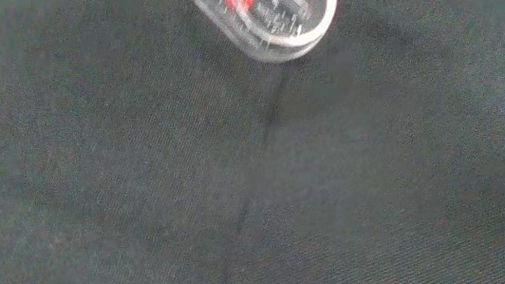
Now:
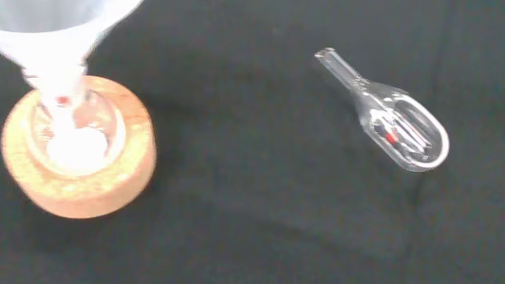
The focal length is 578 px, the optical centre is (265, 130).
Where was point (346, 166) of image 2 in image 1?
[136, 56]
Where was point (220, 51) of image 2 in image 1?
out of view
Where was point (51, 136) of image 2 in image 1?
out of view
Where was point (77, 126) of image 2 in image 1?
out of view
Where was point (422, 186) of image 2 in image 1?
[286, 92]
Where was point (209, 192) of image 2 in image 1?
out of view
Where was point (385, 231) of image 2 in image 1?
[203, 177]
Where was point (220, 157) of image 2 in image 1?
out of view
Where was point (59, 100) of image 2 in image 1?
out of view
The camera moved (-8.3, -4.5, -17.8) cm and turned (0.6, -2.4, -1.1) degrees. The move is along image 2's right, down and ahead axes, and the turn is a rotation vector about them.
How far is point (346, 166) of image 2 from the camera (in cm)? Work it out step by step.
Match in image 1: (136, 56)
Lens distortion: small
Corrected for the turn = (136, 56) rotated by (-0.6, 2.4, 1.1) degrees = (163, 61)
Disparity in x = 163 - 346 = -183 px
Pixels from centre = 163 - 265 = -102 px
Depth = (focal length * move right - pixels from centre * move ahead) / disparity = (578 * (-8.3) - (-102) * (-17.8)) / (-183) = (-4797.4 - 1815.6) / (-183) = -6613 / (-183) = 36.1 cm
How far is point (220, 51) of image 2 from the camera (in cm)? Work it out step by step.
Match in image 1: out of view, so can't triangulate
Estimated depth ≈ 39.4 cm
